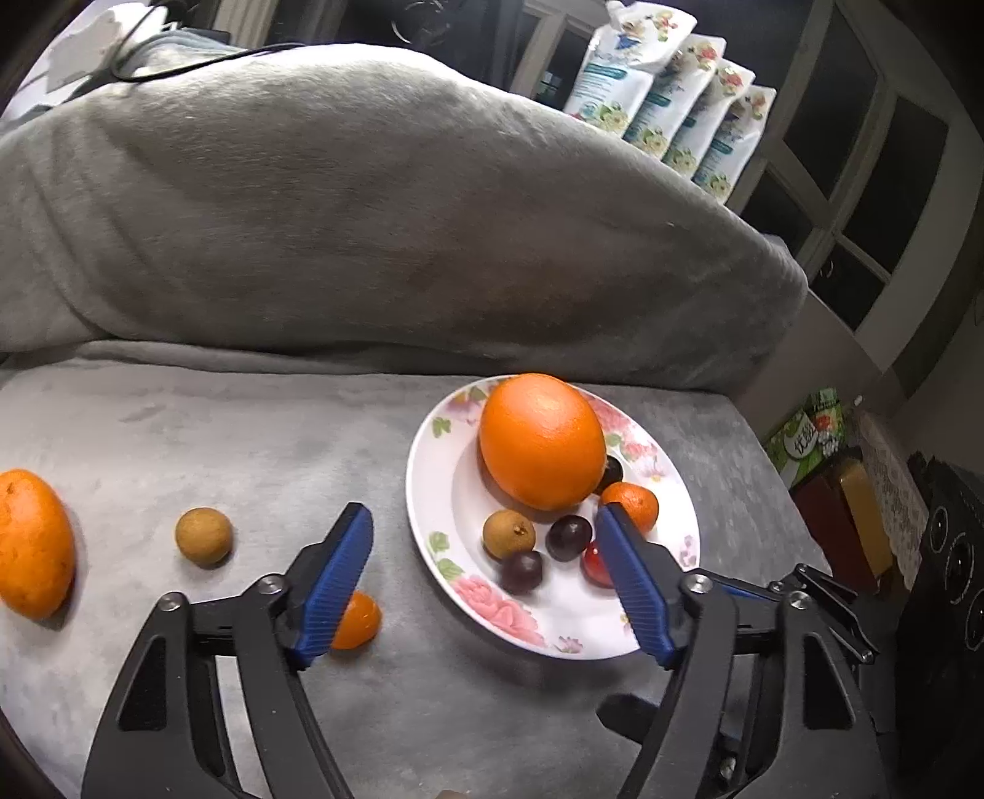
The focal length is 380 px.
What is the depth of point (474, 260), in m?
0.206
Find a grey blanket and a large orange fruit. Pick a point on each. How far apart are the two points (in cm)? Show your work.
Grey blanket: at (346, 206), depth ≈ 16.1 cm
Large orange fruit: at (541, 439), depth ≈ 18.0 cm
Offset across the image ≈ 15.1 cm
Depth offset = 18.0 − 16.1 = 1.9 cm
Distance = √(offset across the image² + depth offset²) = √(15.1² + 1.9²) = 15.2 cm
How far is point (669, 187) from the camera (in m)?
0.204
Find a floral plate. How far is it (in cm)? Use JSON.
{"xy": [575, 619], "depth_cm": 16.1}
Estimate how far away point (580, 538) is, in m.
0.189
